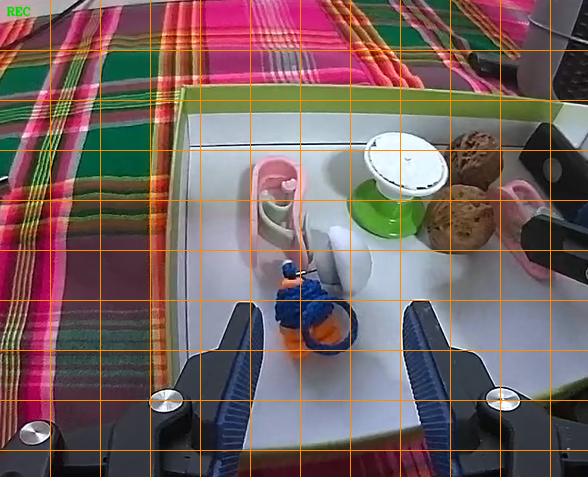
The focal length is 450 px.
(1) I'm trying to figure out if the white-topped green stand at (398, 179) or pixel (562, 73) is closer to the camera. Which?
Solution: It's the white-topped green stand at (398, 179).
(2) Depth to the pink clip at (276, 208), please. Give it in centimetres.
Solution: Roughly 17.1 cm from the viewpoint.
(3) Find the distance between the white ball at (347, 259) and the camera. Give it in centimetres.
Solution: Roughly 15.0 cm from the viewpoint.
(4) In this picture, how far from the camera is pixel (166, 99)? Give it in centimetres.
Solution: Estimated at 22.9 cm.
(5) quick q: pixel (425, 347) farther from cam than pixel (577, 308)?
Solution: nope
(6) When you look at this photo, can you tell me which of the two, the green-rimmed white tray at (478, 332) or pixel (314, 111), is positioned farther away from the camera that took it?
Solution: Probably pixel (314, 111).
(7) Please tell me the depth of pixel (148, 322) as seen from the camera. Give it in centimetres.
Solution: 15.3 cm from the camera.
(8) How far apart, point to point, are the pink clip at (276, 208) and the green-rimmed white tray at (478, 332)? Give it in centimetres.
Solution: Approximately 9.3 cm.
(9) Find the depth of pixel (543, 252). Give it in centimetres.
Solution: 14.9 cm, roughly.
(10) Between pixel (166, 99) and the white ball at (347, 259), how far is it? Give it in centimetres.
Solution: Somewhere around 14.3 cm.
